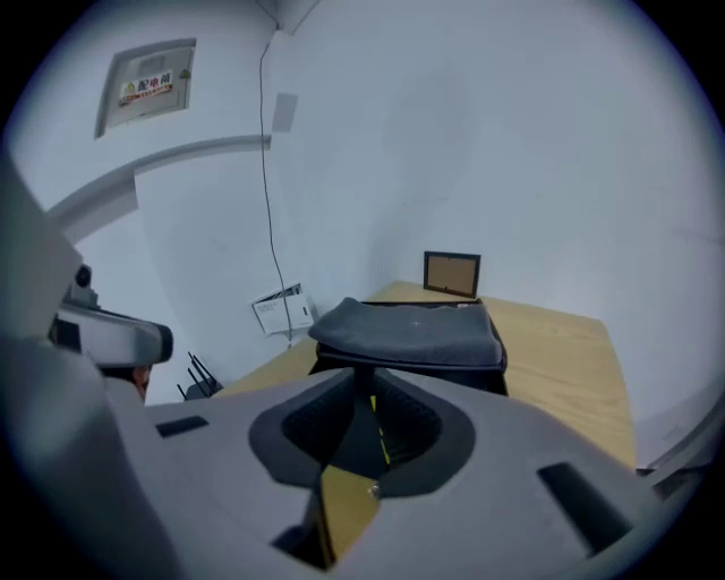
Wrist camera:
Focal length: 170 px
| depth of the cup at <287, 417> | can't see any cup |
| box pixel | <453, 373> |
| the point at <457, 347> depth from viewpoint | 6.7 inches |
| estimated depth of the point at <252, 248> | 29.6 inches |
